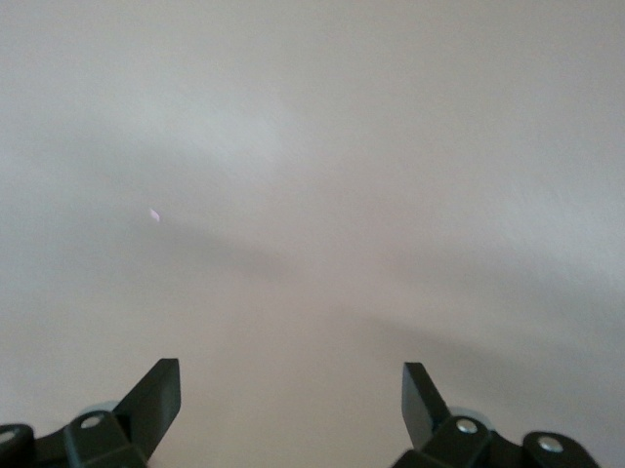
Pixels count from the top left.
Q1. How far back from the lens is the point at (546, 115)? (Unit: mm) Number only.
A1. 317

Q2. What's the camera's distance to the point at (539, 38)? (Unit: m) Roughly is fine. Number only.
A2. 0.31

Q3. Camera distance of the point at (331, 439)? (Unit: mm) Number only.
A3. 377

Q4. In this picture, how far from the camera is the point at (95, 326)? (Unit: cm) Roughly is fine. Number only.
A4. 41

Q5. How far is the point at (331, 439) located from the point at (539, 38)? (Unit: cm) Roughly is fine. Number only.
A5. 41

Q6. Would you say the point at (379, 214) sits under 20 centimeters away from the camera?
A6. no

